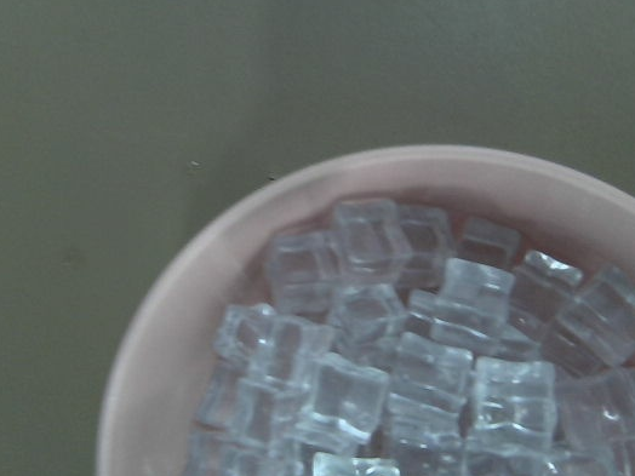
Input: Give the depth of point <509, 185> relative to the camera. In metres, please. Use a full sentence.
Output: Measured from the camera, point <509, 185> is 0.239 m away.
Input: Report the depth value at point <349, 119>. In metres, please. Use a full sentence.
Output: Point <349, 119> sits 0.272 m from the camera.
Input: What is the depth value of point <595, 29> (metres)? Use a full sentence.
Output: The depth of point <595, 29> is 0.262 m.
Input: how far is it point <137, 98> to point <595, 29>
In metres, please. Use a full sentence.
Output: Point <137, 98> and point <595, 29> are 0.225 m apart.
